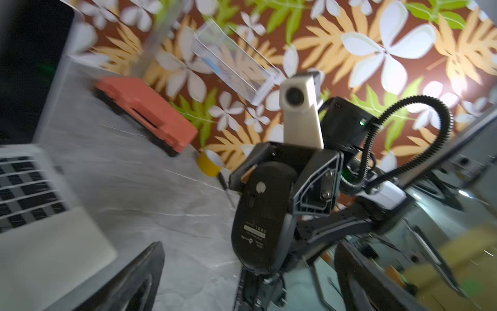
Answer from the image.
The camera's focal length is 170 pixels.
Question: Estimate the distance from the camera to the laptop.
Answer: Its depth is about 22.1 cm.

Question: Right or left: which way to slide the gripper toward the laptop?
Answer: Confirmed: left.

